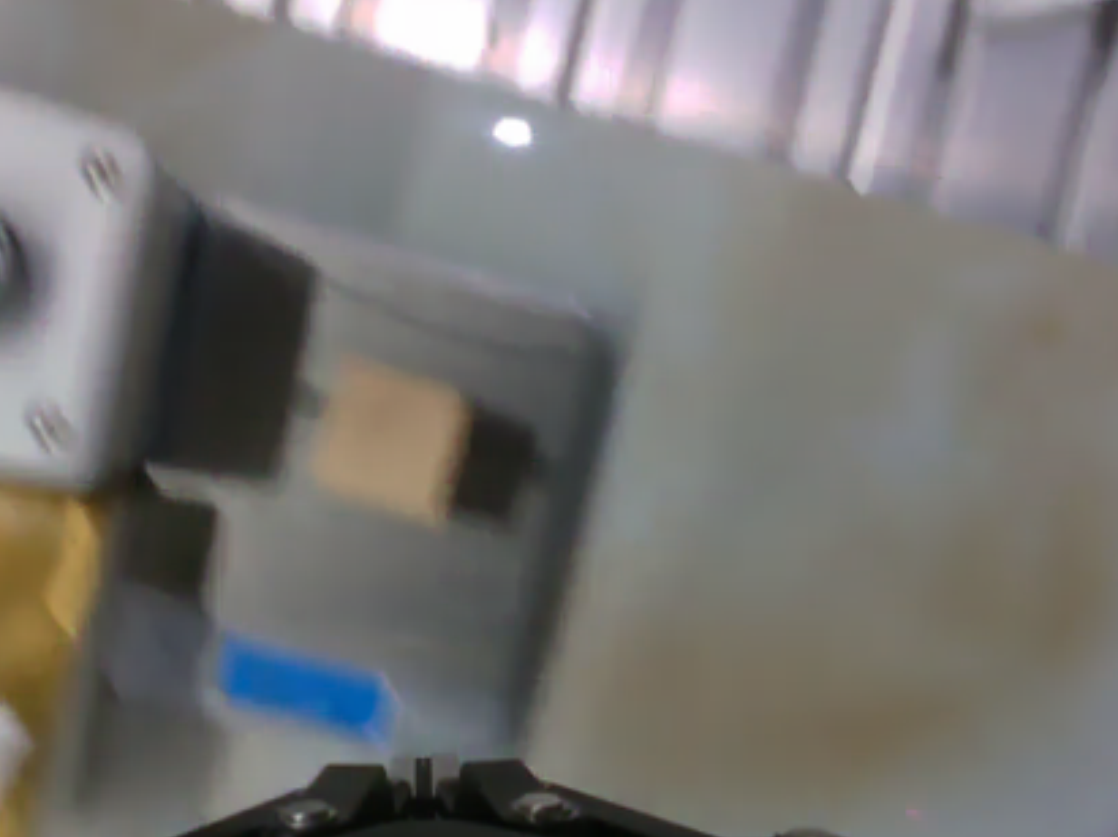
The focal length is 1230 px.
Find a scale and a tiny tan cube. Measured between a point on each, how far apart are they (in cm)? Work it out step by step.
Scale: at (504, 550), depth ~ 31.9 cm
Tiny tan cube: at (393, 444), depth ~ 28.2 cm
Difference in the image plane ~ 3.9 cm
Depth difference = 31.9 - 28.2 = 3.7 cm
Distance = sqrt(difference in the image plane**2 + depth difference**2) = sqrt(3.9**2 + 3.7**2) = 5.4 cm
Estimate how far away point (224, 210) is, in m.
0.318
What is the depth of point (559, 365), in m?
0.319
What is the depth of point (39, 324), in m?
0.253
